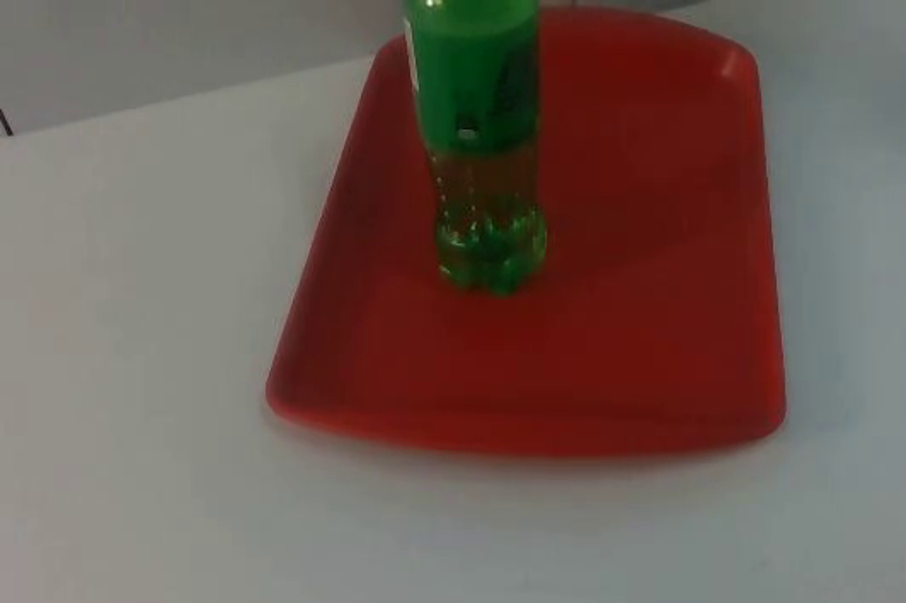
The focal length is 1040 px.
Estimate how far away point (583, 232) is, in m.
0.606
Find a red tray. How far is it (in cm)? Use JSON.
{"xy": [637, 348], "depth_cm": 54.5}
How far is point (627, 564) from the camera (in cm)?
46.2
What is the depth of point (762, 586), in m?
0.455
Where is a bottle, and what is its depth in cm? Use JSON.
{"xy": [470, 46], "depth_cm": 45.4}
